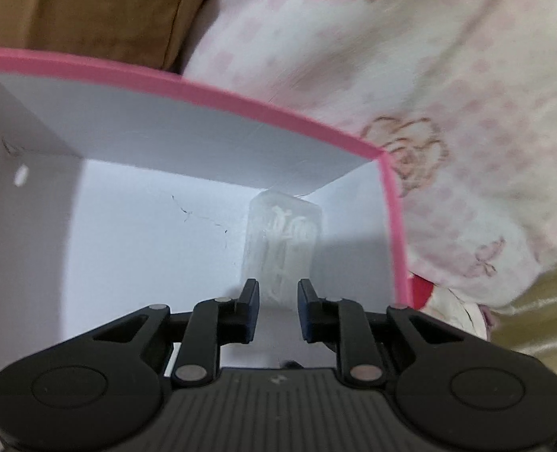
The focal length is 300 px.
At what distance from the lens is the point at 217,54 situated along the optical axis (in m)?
0.191

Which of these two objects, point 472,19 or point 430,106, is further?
point 430,106

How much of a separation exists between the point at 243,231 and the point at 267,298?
0.061 metres

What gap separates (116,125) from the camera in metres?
0.158

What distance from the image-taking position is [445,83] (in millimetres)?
185

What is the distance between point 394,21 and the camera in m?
0.146

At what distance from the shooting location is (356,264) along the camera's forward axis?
231mm

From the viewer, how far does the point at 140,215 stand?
0.707ft

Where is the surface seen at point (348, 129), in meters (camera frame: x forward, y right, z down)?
(0.219, 0.054, -0.075)

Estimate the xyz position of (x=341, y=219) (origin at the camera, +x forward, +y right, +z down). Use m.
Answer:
(0.253, 0.054, -0.006)

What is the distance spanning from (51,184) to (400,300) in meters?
0.272

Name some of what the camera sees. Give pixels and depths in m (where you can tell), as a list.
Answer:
- box [201,90]: 0.143 m
- pink patterned blanket [453,110]: 0.205 m
- clear packet [283,242]

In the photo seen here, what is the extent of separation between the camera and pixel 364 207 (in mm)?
231

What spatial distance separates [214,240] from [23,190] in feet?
0.548

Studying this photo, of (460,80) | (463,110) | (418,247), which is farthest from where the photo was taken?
(418,247)

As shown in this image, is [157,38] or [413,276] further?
[413,276]

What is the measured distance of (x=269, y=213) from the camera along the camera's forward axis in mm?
254

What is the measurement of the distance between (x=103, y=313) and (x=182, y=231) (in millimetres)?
91
